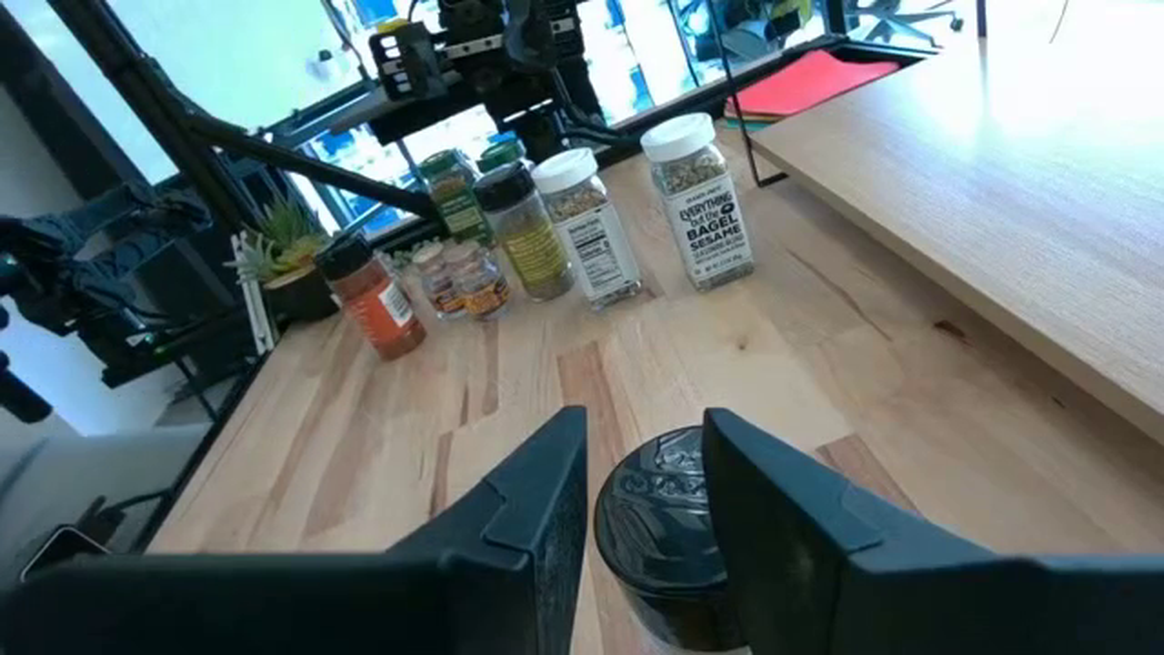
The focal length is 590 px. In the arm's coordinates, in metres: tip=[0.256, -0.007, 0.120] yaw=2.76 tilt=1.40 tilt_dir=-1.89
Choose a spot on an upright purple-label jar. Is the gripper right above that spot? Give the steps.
Upright purple-label jar: pixel (664, 519)
Where the gripper would land: (686, 516)
Offset right in the image ≈ -0.004 m
Offset up in the image ≈ 0.000 m
Image right, in the arm's axes = (cos(yaw), sin(yaw)) = (cos(2.76), sin(2.76)) = (-0.928, 0.372)
Image up, in the arm's axes = (-sin(yaw), cos(yaw)) = (-0.372, -0.928)
Move = offset right * image right + offset up * image up = -0.004 * (-0.928, 0.372) + 0.000 * (-0.372, -0.928) = (0.004, -0.001) m
New position = tip + move = (0.256, -0.007) + (0.004, -0.001) = (0.260, -0.008) m
Distance to move = sqrt(0.004^2 + (-0.001)^2) = 0.004 m
Lined up (within 0.02 m)? 0.004 < 0.02, so yes
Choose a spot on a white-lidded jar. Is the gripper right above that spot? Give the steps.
White-lidded jar: pixel (710, 210)
Where the gripper would land: (686, 516)
Offset right in the image ≈ 0.040 m
Offset up in the image ≈ 0.275 m
Image right, in the arm's axes = (cos(yaw), sin(yaw)) = (cos(2.76), sin(2.76)) = (-0.928, 0.372)
Image up, in the arm's axes = (-sin(yaw), cos(yaw)) = (-0.372, -0.928)
Move = offset right * image right + offset up * image up = 0.040 * (-0.928, 0.372) + 0.275 * (-0.372, -0.928) = (-0.139, -0.240) m
New position = tip + move = (0.256, -0.007) + (-0.139, -0.240) = (0.117, -0.247) m
Distance to move = sqrt((-0.139)^2 + (-0.240)^2) = 0.277 m
Lined up (within 0.02 m)? 0.277 >= 0.02, so no
